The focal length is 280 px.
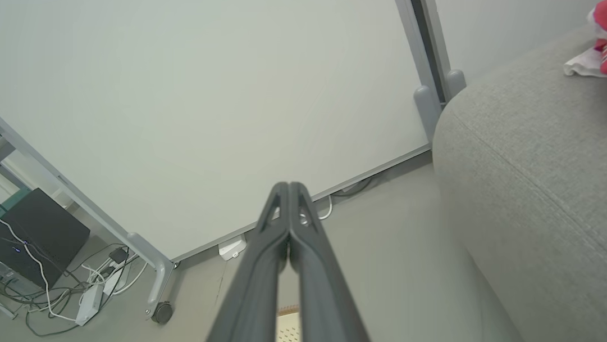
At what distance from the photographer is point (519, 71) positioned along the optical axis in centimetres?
34.2

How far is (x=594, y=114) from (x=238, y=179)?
699mm

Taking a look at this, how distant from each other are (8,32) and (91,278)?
1.168 m

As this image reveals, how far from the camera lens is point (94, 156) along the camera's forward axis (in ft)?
2.331

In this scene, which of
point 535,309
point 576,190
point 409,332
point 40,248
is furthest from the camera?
point 40,248

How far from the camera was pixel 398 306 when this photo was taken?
1.800ft

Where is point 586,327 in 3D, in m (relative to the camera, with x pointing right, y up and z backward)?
(0.196, -0.108, -0.183)

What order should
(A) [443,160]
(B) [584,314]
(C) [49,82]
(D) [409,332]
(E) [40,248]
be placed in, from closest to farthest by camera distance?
(B) [584,314] → (A) [443,160] → (D) [409,332] → (C) [49,82] → (E) [40,248]

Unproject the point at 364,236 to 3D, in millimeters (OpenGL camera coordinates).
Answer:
(158, -172, -720)

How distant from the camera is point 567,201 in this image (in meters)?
0.210

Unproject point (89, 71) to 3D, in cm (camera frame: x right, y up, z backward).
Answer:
(-49.1, 22.9, -59.8)

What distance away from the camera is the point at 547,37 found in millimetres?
618

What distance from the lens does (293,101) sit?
666 mm

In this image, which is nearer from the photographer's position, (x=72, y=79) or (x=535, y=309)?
(x=535, y=309)

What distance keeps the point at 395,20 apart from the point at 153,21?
1.673ft

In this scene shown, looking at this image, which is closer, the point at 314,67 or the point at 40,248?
the point at 314,67

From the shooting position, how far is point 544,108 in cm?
27.2

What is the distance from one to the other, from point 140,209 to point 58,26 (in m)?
0.506

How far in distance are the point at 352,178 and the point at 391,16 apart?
1.335 ft

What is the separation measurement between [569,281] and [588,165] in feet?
0.293

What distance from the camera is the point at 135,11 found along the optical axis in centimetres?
54.6

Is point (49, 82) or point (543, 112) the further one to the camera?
point (49, 82)

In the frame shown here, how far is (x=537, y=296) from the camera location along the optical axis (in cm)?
23.6
